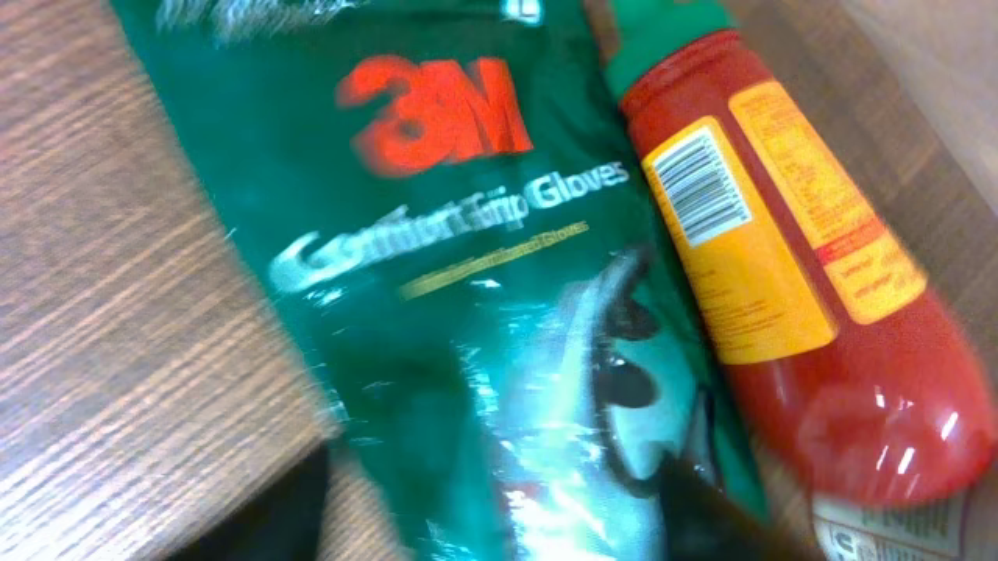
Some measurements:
The green cap at column 652, row 25 is to the right of the end effector, true? (Y/N)
Y.
The green packet at column 399, row 125 is to the right of the end effector, true? (Y/N)
N.
How far do you have to raise or lower the gripper, in its own frame, to point straight at the green packet at column 399, row 125?
0.05 m up.
